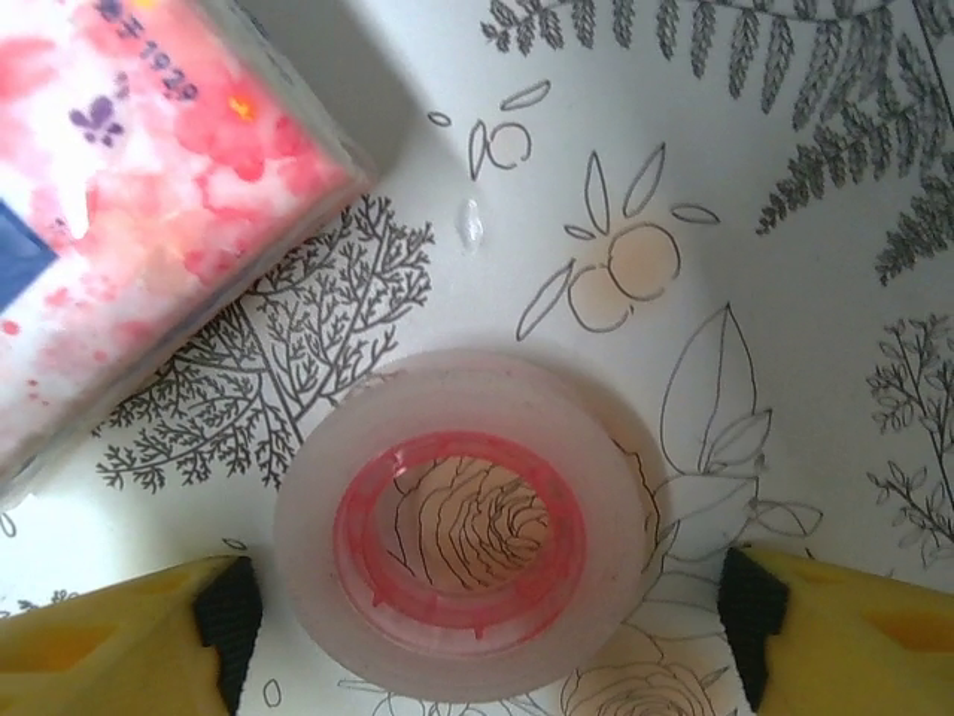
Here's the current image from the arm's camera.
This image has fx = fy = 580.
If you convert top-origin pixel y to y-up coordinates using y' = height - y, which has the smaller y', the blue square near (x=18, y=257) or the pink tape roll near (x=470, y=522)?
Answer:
The pink tape roll.
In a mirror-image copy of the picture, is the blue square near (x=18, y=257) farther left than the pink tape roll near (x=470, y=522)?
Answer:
No.
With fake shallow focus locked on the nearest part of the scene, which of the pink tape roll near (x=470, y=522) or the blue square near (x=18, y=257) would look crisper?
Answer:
The blue square.
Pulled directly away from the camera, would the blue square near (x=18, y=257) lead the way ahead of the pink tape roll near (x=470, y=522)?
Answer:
No.
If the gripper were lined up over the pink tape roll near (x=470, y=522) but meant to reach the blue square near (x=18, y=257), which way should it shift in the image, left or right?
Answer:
Left.
